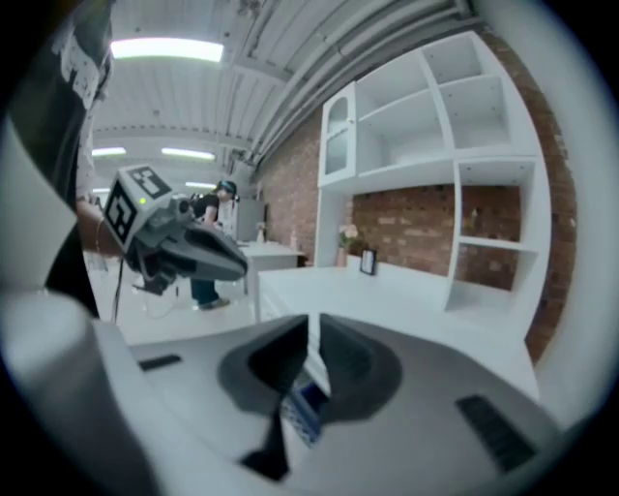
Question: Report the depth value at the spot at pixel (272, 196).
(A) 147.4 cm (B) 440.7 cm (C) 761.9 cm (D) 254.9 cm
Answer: (D) 254.9 cm

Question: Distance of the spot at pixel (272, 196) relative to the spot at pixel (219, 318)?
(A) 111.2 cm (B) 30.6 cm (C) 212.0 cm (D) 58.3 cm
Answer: (C) 212.0 cm

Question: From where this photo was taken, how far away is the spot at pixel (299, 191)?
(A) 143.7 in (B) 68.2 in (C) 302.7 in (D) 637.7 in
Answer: (B) 68.2 in

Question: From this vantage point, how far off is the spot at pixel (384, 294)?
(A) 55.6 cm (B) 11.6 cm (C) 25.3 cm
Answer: (A) 55.6 cm

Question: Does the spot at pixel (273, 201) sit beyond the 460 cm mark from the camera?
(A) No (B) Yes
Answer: (A) No

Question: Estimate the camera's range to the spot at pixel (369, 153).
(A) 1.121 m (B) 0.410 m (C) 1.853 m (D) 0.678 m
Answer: (D) 0.678 m

